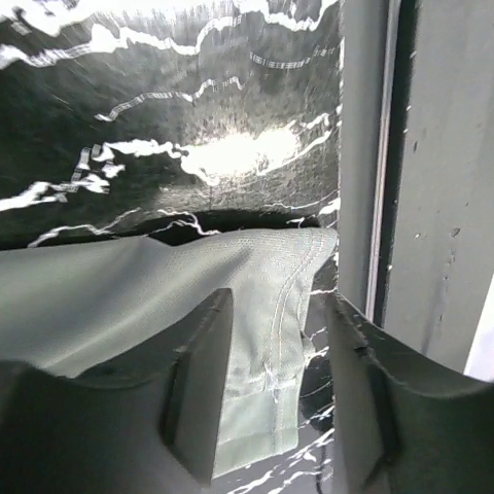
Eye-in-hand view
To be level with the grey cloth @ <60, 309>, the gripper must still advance 0.4 in.
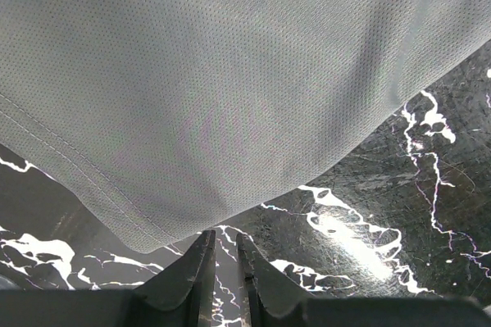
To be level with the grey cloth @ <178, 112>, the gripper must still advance 1.8 in.
